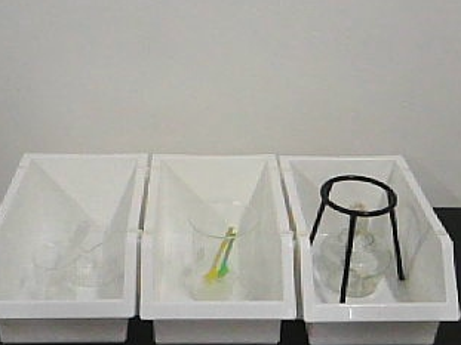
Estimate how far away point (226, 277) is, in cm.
84.7
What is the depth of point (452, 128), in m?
0.957
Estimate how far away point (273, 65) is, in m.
0.920
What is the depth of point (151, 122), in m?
0.952
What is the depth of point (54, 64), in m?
0.915
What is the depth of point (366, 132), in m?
0.954
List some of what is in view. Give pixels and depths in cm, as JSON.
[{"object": "glass beaker with droppers", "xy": [217, 234], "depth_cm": 92.1}, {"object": "black metal tripod stand", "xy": [325, 193], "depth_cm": 90.0}, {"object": "round glass flask", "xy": [365, 277], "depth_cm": 83.9}, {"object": "clear glassware in left bin", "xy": [61, 267], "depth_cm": 85.8}]
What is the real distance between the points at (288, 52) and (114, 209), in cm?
29.5
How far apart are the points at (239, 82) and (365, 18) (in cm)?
17.4
